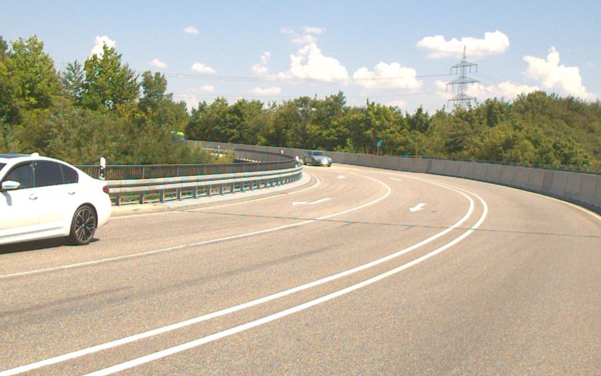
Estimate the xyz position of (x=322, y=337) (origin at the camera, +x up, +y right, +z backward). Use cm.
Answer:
(-129, 19, -806)

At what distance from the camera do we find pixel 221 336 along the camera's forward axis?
789cm

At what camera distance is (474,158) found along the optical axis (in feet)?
256

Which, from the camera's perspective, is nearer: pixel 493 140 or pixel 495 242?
pixel 495 242

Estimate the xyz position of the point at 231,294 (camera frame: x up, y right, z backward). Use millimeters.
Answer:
(-1189, -812, -10378)

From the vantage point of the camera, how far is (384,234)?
19.4 m

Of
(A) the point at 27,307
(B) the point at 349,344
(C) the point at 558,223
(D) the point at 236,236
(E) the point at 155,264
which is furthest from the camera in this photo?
(C) the point at 558,223

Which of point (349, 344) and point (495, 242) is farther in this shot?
point (495, 242)

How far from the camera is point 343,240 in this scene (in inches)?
701

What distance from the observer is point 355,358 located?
720 centimetres

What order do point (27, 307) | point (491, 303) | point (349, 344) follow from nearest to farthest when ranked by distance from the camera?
1. point (349, 344)
2. point (27, 307)
3. point (491, 303)

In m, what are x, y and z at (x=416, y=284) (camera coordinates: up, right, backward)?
(-1.21, 1.52, -11.85)

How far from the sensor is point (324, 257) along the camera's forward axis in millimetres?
14476

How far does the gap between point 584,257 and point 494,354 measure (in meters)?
9.31

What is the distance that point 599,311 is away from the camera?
10228 millimetres

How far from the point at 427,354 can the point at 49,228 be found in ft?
27.3

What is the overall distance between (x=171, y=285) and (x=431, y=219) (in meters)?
14.7

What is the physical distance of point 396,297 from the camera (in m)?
10.6

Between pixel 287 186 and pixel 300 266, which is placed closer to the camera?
pixel 300 266

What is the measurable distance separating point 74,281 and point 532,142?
71571 millimetres

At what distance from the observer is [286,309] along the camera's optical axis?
31.1 feet

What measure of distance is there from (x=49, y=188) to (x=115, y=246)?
1.80 metres

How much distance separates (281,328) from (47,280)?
13.3 feet
